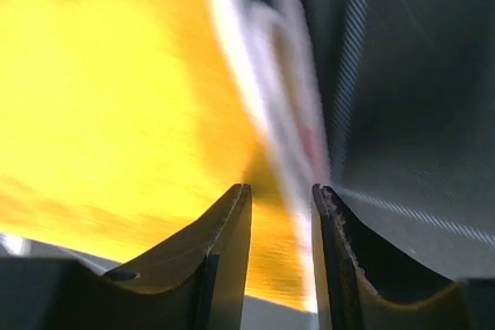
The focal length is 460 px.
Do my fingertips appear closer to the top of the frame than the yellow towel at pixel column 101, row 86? No.
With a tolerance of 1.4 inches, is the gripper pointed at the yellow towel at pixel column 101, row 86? no
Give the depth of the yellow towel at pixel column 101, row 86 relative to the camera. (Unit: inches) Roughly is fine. 6 inches from the camera.
